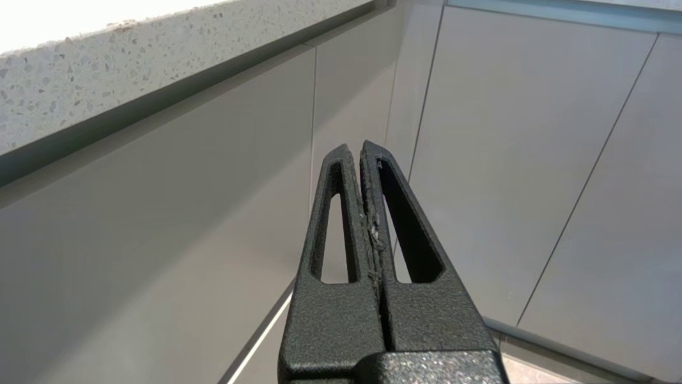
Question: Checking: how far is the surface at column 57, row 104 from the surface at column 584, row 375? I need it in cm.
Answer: The surface at column 57, row 104 and the surface at column 584, row 375 sit about 121.6 cm from each other.

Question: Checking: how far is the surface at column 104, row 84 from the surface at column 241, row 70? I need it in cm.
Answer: The surface at column 104, row 84 and the surface at column 241, row 70 sit about 17.4 cm from each other.

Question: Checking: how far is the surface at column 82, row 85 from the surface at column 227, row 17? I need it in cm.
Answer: The surface at column 82, row 85 and the surface at column 227, row 17 sit about 10.9 cm from each other.

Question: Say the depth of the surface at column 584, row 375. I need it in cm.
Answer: In camera coordinates, the surface at column 584, row 375 has a depth of 103.4 cm.

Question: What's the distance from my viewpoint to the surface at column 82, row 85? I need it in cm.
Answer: The surface at column 82, row 85 is at a depth of 17.7 cm.

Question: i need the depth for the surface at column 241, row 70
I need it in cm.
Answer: The estimated depth of the surface at column 241, row 70 from the camera is 35.1 cm.

